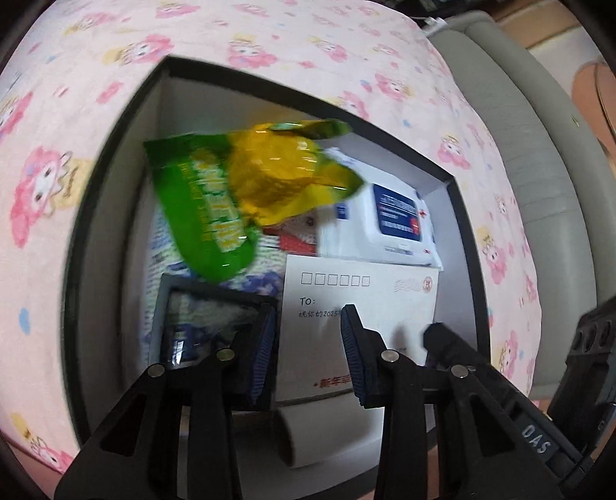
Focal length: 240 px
From the viewpoint, pixel (484, 311) is farther than pixel (205, 198) by approximately 4.0cm.
The camera depth at pixel (195, 293) is 12.4cm.
The direct distance between pixel (205, 198) and pixel (233, 212) works out to 2.1cm.
